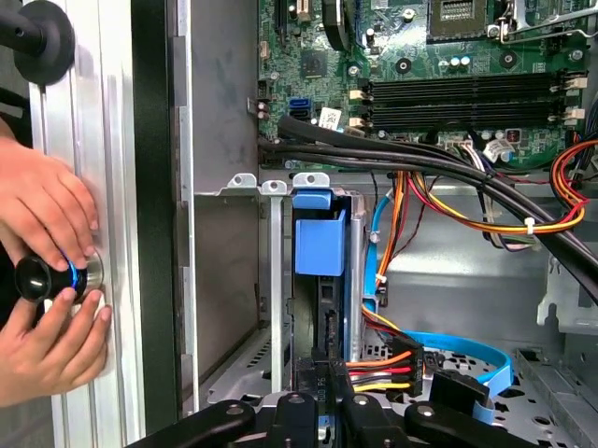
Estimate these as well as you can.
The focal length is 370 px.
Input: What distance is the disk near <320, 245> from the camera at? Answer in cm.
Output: I'd say 17.3 centimetres.
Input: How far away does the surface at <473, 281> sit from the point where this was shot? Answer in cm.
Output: Looks like 30.6 centimetres.
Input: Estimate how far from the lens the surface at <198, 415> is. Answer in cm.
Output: It's roughly 10.0 centimetres from the lens.
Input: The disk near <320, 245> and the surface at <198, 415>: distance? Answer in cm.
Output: About 9.3 centimetres.
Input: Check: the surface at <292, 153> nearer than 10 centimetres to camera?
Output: no
